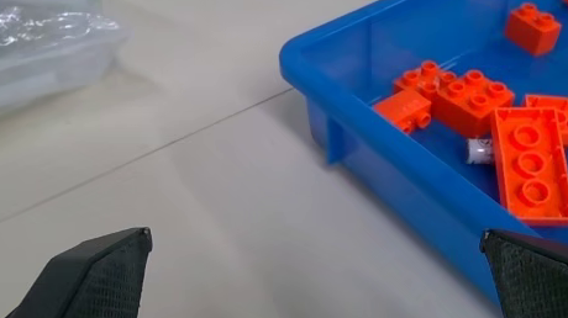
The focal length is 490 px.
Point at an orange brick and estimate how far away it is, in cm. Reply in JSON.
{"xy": [535, 30], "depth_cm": 29.0}
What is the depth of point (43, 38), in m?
0.302
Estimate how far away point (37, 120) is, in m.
0.305
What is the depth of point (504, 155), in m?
0.224
